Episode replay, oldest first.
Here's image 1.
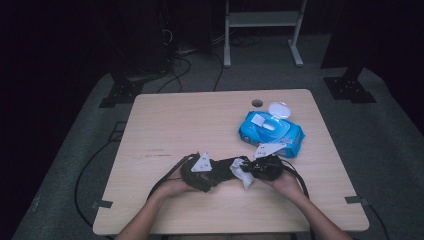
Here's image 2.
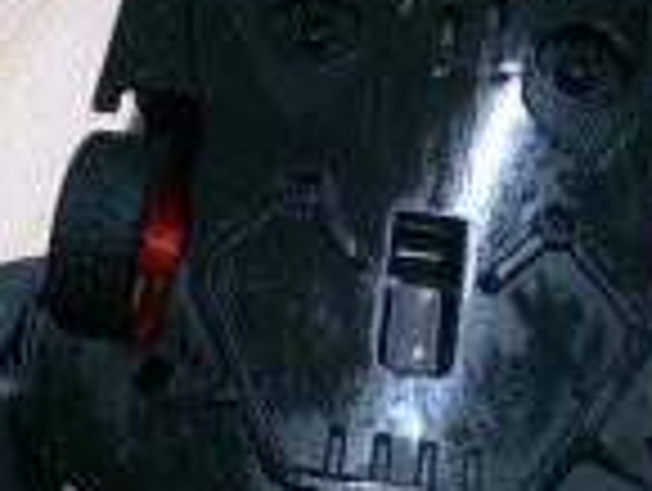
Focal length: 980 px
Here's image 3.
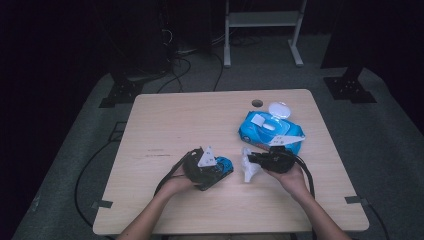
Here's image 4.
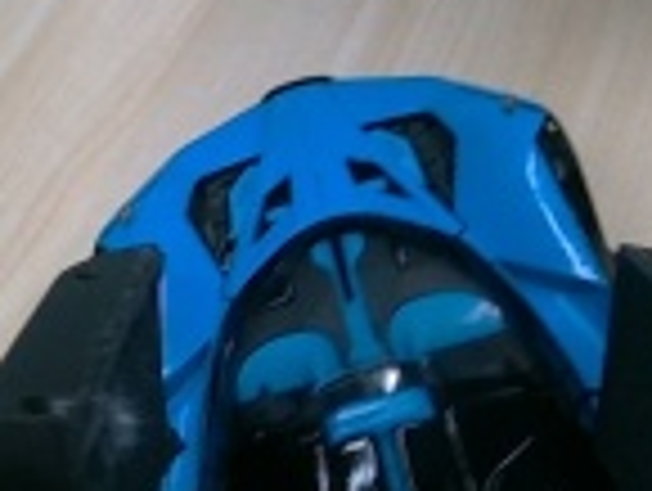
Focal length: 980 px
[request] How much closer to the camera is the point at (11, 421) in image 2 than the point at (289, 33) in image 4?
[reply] 98 mm.
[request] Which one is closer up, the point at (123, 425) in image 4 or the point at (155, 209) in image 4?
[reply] The point at (123, 425) in image 4.
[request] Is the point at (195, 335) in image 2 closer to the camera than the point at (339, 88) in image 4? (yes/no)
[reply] Yes.
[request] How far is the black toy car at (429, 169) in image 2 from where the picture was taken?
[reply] 81 mm.
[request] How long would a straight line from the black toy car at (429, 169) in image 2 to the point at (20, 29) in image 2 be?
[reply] 98 mm.
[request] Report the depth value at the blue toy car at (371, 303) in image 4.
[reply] 123 mm.
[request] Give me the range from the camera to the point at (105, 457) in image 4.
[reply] 76 mm.
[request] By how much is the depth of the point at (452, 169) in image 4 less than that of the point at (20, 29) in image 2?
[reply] 23 mm.
